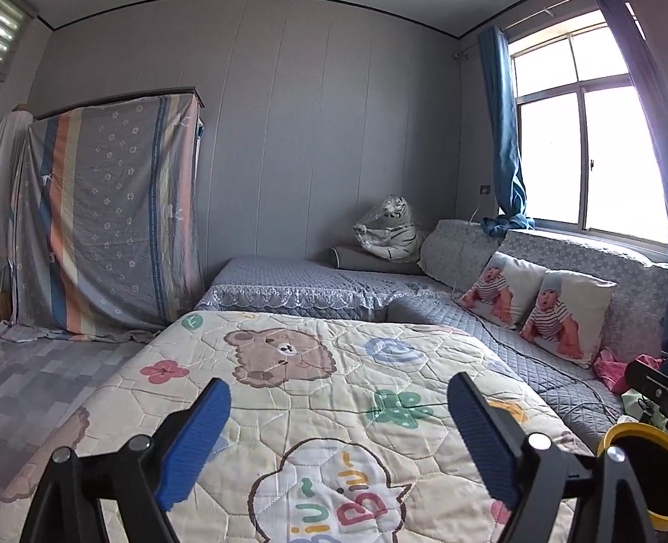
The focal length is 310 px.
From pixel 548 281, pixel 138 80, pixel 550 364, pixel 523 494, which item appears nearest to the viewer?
pixel 523 494

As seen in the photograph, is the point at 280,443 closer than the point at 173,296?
Yes

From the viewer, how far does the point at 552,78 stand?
1.571 metres

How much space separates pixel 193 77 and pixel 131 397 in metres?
2.634

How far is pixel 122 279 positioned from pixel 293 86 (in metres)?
1.998

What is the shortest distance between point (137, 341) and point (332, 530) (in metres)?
2.007

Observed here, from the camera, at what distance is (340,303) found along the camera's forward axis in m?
1.577

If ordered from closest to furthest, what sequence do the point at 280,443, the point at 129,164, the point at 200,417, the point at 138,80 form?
the point at 200,417 → the point at 280,443 → the point at 129,164 → the point at 138,80

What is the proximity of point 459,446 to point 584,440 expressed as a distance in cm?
49.3

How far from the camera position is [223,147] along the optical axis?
2212mm

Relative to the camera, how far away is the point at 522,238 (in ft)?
5.183

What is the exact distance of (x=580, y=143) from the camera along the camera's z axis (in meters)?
1.445

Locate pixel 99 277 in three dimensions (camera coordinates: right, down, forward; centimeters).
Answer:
(-161.0, 0.4, 165.0)

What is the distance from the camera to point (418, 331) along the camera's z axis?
0.698 m

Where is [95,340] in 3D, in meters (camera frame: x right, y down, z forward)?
(-1.666, 0.433, 1.612)

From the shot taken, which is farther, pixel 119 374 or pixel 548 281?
pixel 548 281

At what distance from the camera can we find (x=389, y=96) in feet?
7.938

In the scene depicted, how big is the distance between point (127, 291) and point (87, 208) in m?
0.663

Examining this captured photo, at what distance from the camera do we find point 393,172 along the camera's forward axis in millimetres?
2562

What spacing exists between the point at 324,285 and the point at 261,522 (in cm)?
152.1

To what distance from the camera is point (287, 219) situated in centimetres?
244.4

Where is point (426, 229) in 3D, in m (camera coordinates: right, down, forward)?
(0.813, -0.383, 2.614)

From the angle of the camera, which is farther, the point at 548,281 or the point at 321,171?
the point at 321,171
